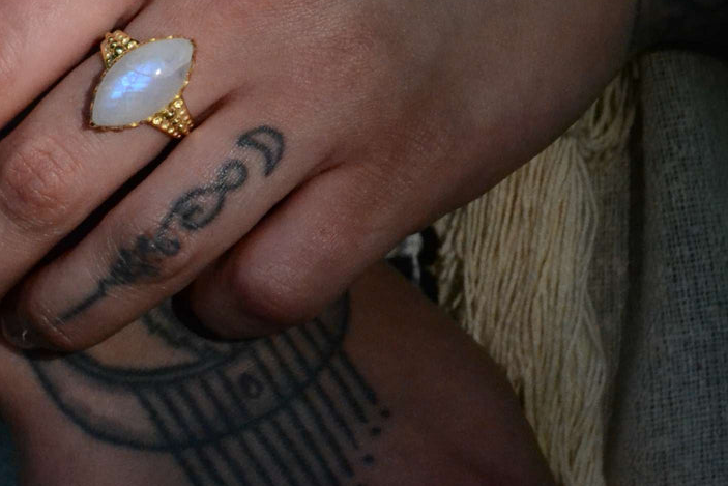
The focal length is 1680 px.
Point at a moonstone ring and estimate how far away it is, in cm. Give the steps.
Pixel: (144, 84)
Edges: (99, 127), (188, 39)
Size in the image = √((188 − 99)² + (127 − 39)²) = 125 px
Real size ≈ 2.2 cm
Depth = focal length × real size / size in the image = 1680 × 2.2 / 125 = 29.6 cm
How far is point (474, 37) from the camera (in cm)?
31.4
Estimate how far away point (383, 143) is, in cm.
30.7
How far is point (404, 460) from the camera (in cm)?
32.5
